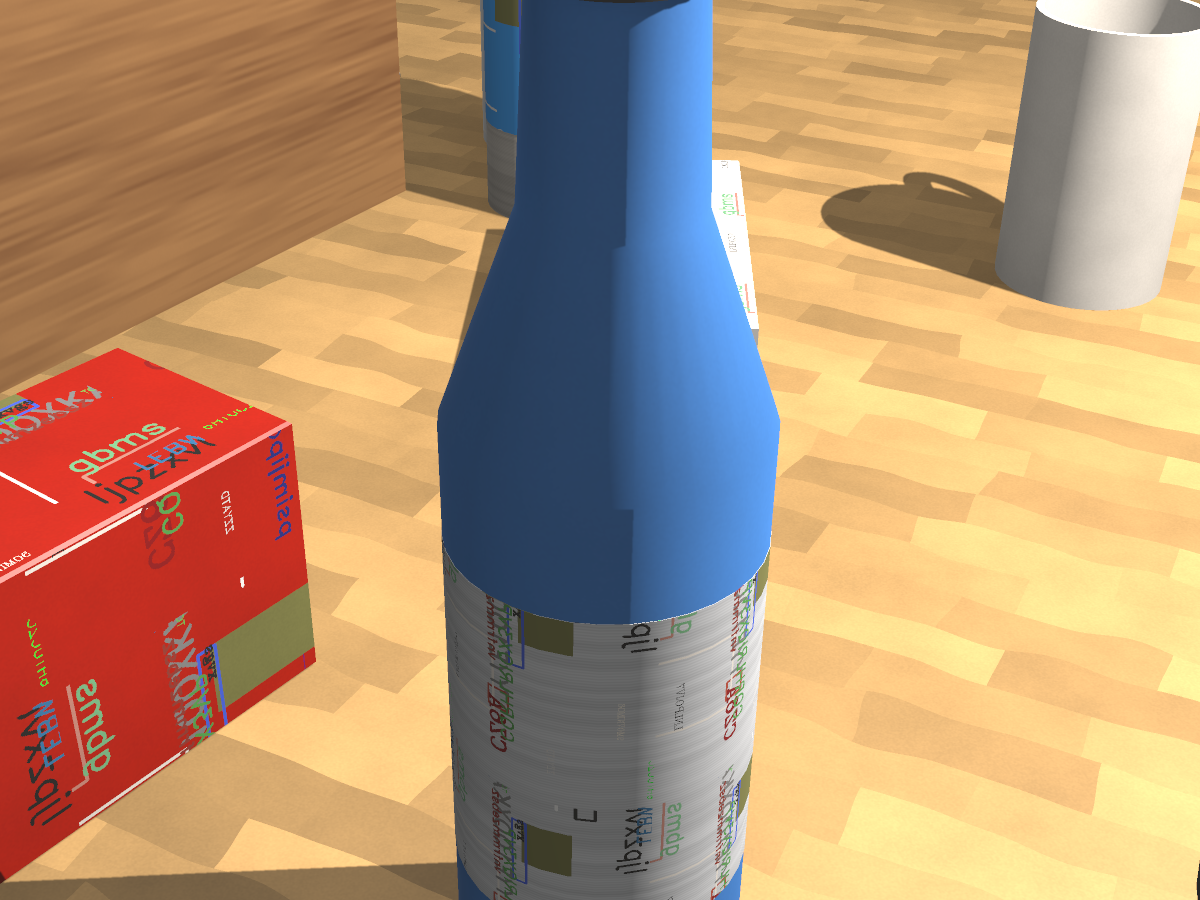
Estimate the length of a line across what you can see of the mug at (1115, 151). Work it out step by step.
Actual span ≈ 6.6 cm
Endpoints: (1015, 136), (1187, 163)
Span in the image = √((1187 - 1015)² + (163 - 136)²) = 174 px
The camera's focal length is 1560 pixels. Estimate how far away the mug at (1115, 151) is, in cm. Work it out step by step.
Depth = focal length · actual span / span in the image = 1560 · 6.6 / 174 = 59.2 cm
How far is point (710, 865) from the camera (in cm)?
30.0
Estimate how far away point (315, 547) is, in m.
0.48
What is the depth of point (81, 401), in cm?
39.7
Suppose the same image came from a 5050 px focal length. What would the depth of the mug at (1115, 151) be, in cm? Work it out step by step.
Depth = focal length · actual span / span in the image = 5050 · 6.6 / 174 = 191.6 cm
